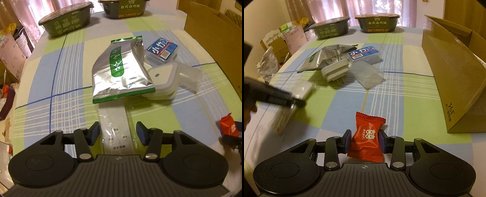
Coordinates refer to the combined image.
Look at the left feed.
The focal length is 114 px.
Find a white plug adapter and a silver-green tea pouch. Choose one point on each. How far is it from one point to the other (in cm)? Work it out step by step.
White plug adapter: at (163, 78), depth ≈ 16.1 cm
Silver-green tea pouch: at (121, 71), depth ≈ 15.2 cm
Offset in the image plane ≈ 6.4 cm
Depth offset = 16.1 - 15.2 = 0.9 cm
Total distance = √(offset in the image plane² + depth offset²) = √(6.4² + 0.9²) = 6.5 cm
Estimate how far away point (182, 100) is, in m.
0.190
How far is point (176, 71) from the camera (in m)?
0.157
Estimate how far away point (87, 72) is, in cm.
23.3
